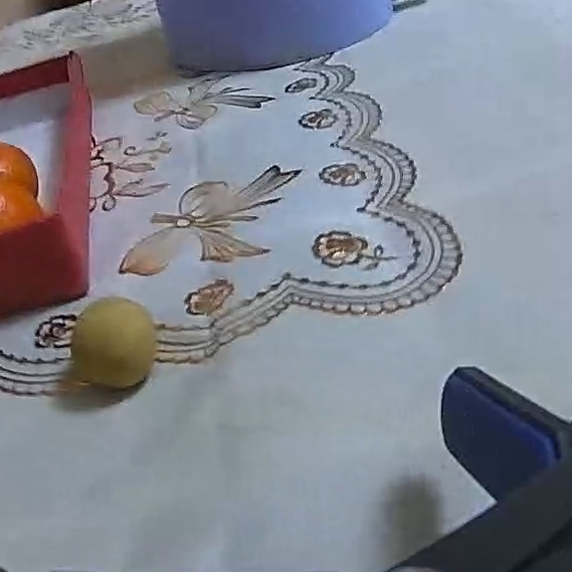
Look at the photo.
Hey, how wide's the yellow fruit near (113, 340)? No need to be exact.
25 millimetres.
